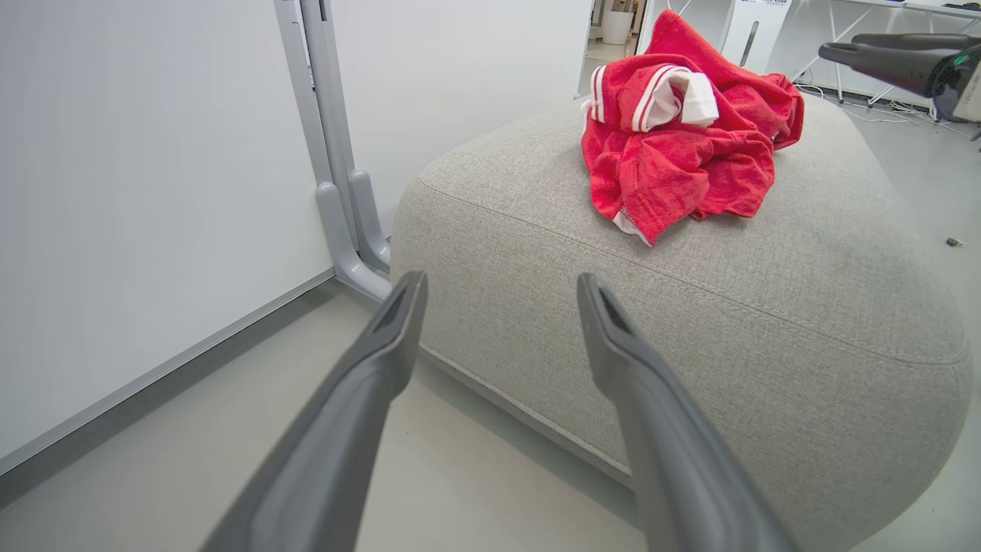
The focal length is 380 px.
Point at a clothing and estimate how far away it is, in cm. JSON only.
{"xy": [690, 117], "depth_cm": 28.5}
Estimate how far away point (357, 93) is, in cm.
60.3
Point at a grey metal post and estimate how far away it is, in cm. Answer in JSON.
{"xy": [349, 177], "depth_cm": 64.2}
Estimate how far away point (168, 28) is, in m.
0.380
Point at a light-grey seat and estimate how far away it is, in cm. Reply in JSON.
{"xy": [788, 303], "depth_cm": 26.7}
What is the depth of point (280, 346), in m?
0.619
